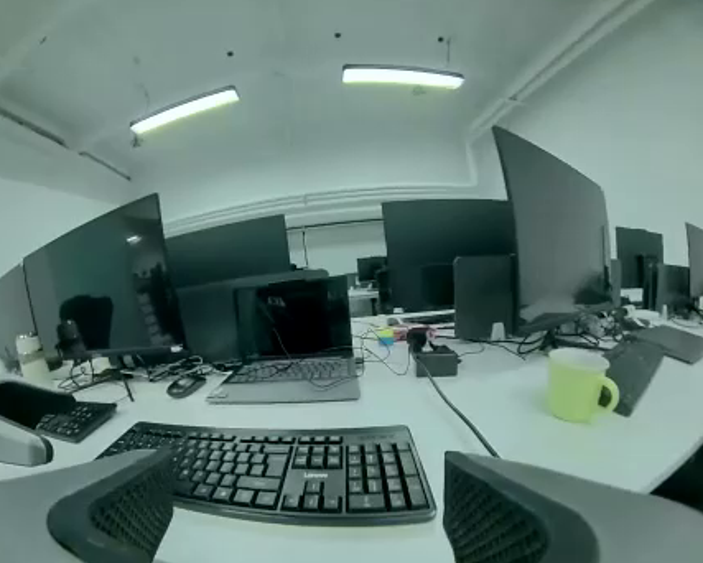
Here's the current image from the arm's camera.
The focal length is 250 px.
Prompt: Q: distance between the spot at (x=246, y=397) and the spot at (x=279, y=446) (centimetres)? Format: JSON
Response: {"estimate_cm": 20.2}

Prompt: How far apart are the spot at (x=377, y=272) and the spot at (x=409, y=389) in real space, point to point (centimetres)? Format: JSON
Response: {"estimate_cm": 262.8}

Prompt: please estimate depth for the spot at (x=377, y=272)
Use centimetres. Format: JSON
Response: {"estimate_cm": 305.3}

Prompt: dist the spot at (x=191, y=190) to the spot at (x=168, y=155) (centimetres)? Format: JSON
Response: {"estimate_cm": 68.0}

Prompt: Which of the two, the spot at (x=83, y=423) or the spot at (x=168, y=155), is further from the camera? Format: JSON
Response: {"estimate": "spot at (x=168, y=155)"}

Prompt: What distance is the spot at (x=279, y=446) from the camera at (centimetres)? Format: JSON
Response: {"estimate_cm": 25.4}

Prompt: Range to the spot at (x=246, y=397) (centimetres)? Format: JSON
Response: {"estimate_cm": 41.7}

